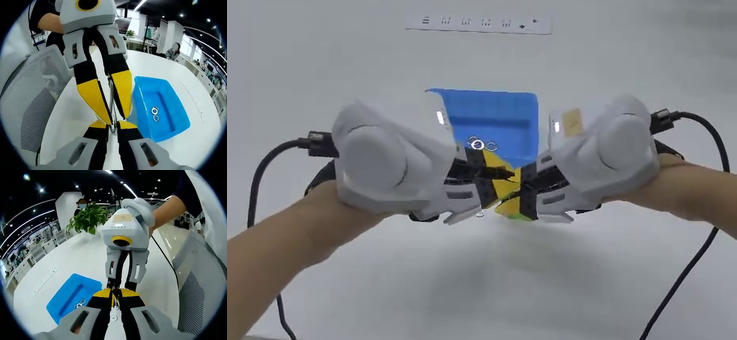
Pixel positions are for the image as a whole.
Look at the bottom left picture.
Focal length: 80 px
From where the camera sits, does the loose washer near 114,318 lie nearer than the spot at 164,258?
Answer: yep
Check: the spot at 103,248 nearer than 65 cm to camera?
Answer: yep
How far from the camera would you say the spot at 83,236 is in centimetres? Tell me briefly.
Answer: Looking through the camera, the spot at 83,236 is about 89.9 cm away.
